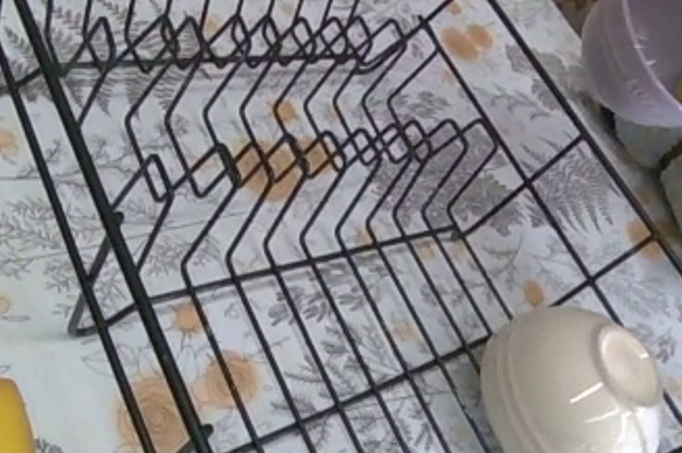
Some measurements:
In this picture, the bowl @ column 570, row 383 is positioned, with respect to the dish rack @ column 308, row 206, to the right.
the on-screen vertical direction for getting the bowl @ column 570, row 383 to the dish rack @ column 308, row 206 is up
